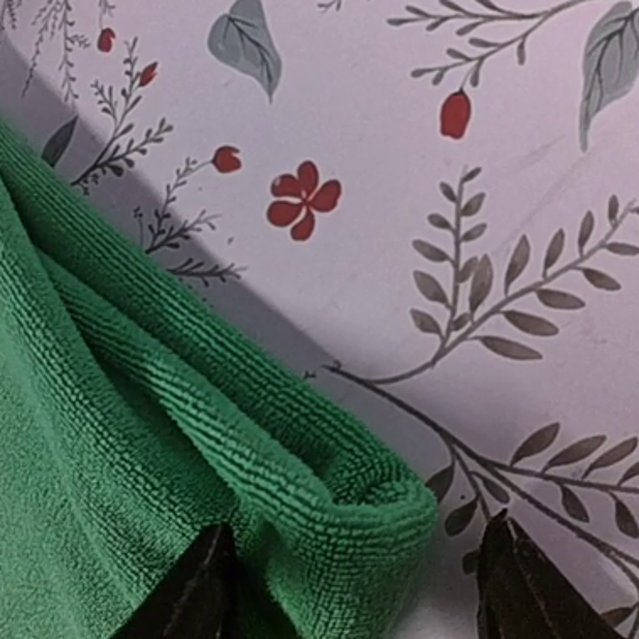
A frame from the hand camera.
Is the green towel located at (x=66, y=413) right of the gripper or left of it?
(A) left
(B) right
(A)
What vertical correction in the tool frame aligns the tool tip with the green towel located at (x=66, y=413)?
0.5 inches up
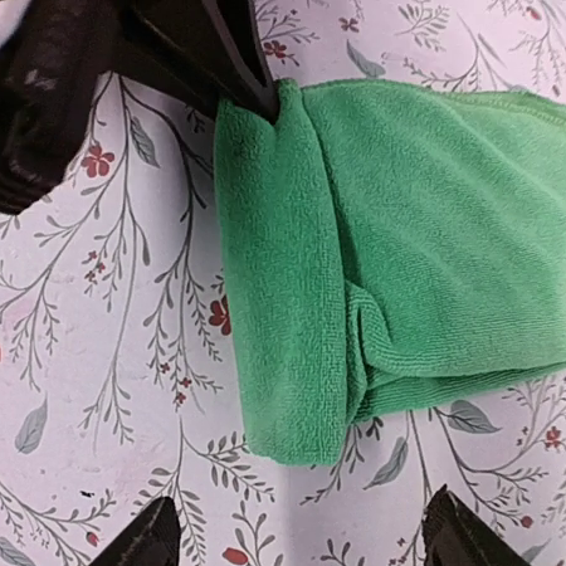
Is the green towel located at (x=425, y=250) right of the gripper or left of it?
(A) left
(B) right
(B)
What vertical correction in the tool frame aligns the tool tip with the green towel located at (x=425, y=250)?
(A) 1.3 inches up
(B) 1.3 inches down
(A)
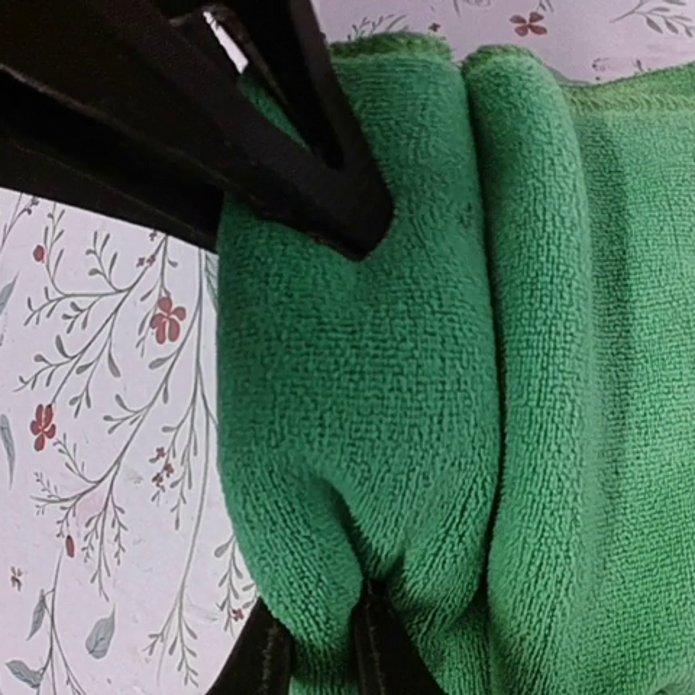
Is the green towel located at (x=508, y=416) right of the gripper or left of it?
(A) right
(B) left
(A)
What vertical correction in the tool frame aligns the tool tip with the green towel located at (x=508, y=416)?
(A) 1.7 inches down
(B) 1.7 inches up
(B)
